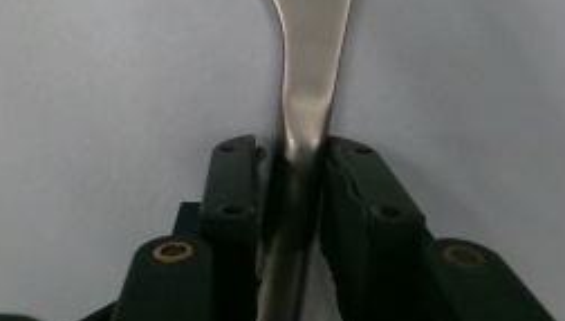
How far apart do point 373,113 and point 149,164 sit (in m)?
0.05

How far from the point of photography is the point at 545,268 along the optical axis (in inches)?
4.49

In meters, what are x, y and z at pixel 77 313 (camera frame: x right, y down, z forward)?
(-0.048, 0.035, 0.111)

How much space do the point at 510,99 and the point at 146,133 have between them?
78 millimetres

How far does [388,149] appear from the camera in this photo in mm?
108

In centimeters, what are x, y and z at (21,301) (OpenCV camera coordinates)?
(-6.0, 3.3, 10.9)

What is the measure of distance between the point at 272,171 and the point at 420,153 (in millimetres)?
36

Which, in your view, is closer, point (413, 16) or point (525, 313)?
point (525, 313)

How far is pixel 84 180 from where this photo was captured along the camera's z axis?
10.5cm

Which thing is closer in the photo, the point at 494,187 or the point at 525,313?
the point at 525,313

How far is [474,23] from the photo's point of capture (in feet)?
0.34

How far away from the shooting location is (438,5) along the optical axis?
0.339 ft

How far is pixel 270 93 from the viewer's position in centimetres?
10.5

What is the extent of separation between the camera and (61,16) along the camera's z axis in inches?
3.91

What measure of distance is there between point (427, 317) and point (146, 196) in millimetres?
64

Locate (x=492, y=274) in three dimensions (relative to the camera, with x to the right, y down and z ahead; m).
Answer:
(0.027, 0.015, 0.065)

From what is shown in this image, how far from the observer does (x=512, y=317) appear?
0.06 m

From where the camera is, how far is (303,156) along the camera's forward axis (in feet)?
0.30

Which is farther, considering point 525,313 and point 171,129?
point 171,129

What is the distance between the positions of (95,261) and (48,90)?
40 mm

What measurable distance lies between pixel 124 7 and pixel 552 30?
9.0 centimetres
